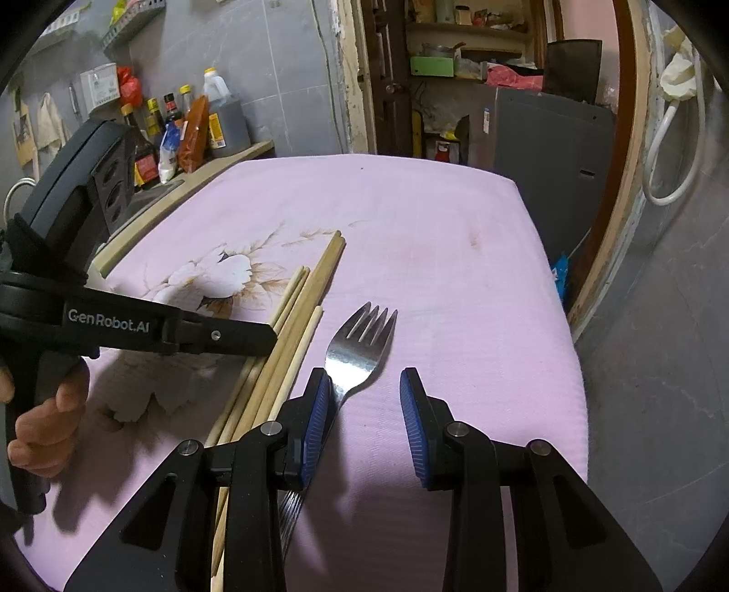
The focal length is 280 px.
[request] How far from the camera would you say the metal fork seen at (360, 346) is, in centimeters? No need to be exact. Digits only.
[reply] 14
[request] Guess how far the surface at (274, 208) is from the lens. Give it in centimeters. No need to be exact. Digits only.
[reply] 28
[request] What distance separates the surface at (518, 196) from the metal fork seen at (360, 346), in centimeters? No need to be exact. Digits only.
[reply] 27
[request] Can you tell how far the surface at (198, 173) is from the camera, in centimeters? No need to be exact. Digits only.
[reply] 50
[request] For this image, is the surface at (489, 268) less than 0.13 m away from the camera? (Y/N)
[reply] N
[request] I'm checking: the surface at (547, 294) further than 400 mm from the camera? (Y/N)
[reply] N
